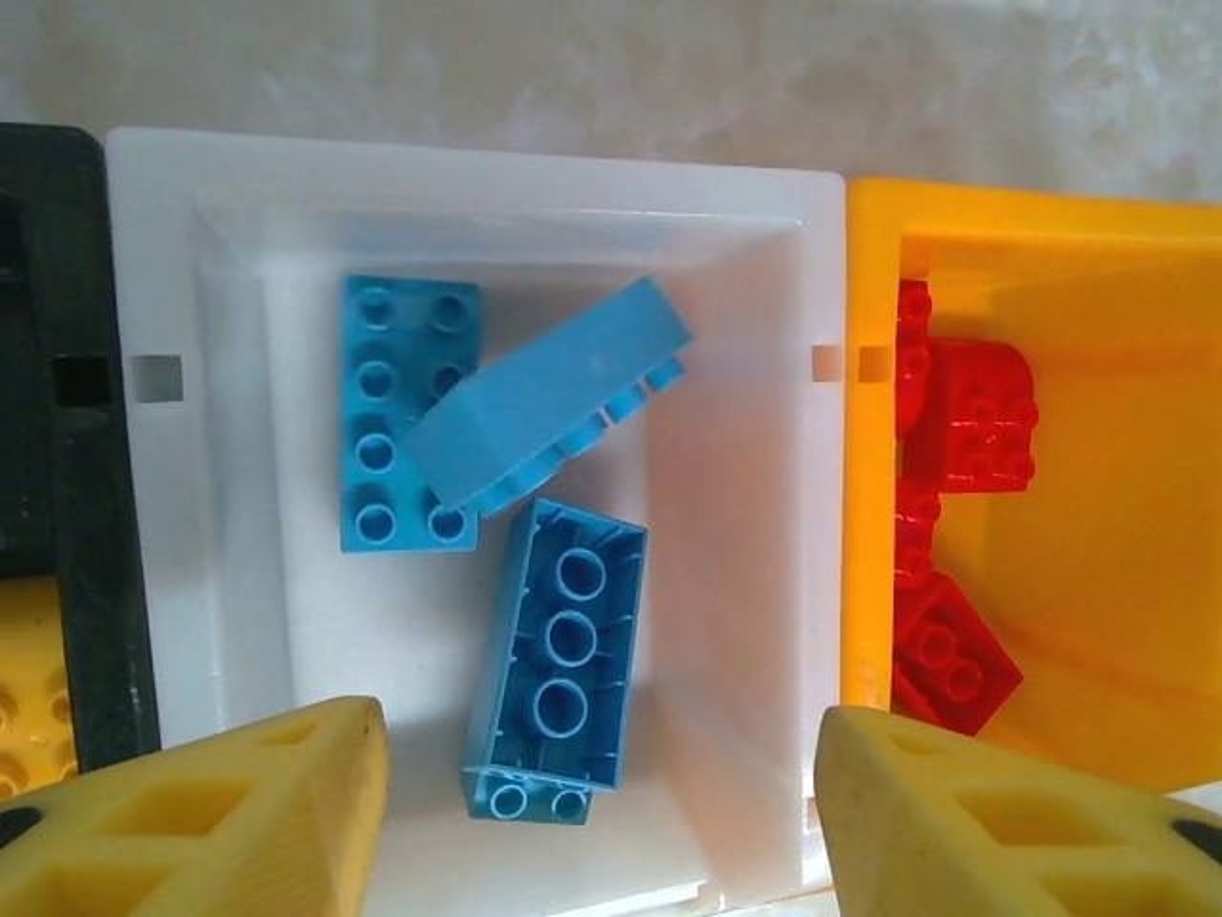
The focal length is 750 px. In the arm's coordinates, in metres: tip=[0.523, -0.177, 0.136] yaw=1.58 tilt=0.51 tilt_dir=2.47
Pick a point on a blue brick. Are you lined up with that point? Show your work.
Blue brick: at (541, 405)
Going straight down, the gripper lands at: (463, 567)
Offset right in the image ≈ 0.008 m
Offset up in the image ≈ 0.042 m
Image right, in the arm's axes = (cos(yaw), sin(yaw)) = (cos(1.58), sin(1.58)) = (-0.009, 1.000)
Image up, in the arm's axes = (-sin(yaw), cos(yaw)) = (-1.000, -0.009)
Move = offset right × image right + offset up × image up = 0.008 × (-0.009, 1.000) + 0.042 × (-1.000, -0.009) = (-0.042, 0.008) m
Target = tip + move = (0.523, -0.177) + (-0.042, 0.008) = (0.481, -0.169) m
Distance to move = √((-0.042)² + 0.008²) = 0.043 m
Lined up (within 0.02 m)? 0.043 ≥ 0.02, so no
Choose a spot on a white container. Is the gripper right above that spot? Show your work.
White container: at (239, 230)
Going straight down, the gripper lands at: (463, 567)
Offset right in the image ≈ -0.046 m
Offset up in the image ≈ 0.071 m
Image right, in the arm's axes = (cos(yaw), sin(yaw)) = (cos(1.58), sin(1.58)) = (-0.009, 1.000)
Image up, in the arm's axes = (-sin(yaw), cos(yaw)) = (-1.000, -0.009)
Move = offset right × image right + offset up × image up = -0.046 × (-0.009, 1.000) + 0.071 × (-1.000, -0.009) = (-0.071, -0.047) m
Target = tip + move = (0.523, -0.177) + (-0.071, -0.047) = (0.452, -0.224) m
Distance to move = √((-0.071)² + (-0.047)²) = 0.085 m
Lined up (within 0.02 m)? 0.085 ≥ 0.02, so no
